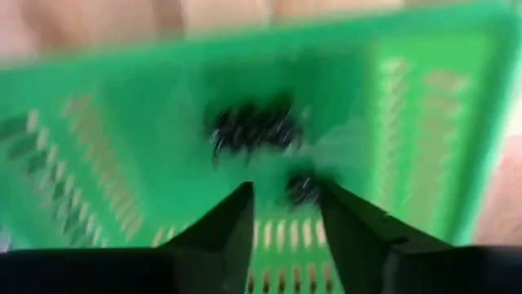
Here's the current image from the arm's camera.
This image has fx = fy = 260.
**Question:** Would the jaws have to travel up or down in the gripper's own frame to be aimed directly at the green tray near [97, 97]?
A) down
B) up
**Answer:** B

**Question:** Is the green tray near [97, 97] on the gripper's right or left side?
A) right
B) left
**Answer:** B

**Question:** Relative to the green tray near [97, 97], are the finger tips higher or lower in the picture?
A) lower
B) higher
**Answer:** A

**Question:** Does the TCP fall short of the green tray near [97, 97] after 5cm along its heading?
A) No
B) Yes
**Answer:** A

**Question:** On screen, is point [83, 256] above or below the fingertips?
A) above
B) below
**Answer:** B

